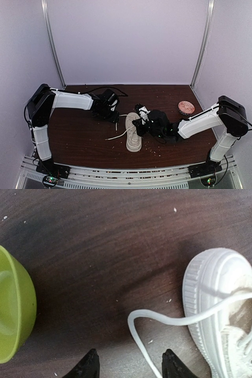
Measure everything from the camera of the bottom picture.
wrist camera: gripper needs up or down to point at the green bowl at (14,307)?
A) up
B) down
A
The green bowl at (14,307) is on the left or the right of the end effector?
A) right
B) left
B
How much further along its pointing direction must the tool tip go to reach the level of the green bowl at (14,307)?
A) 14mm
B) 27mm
B
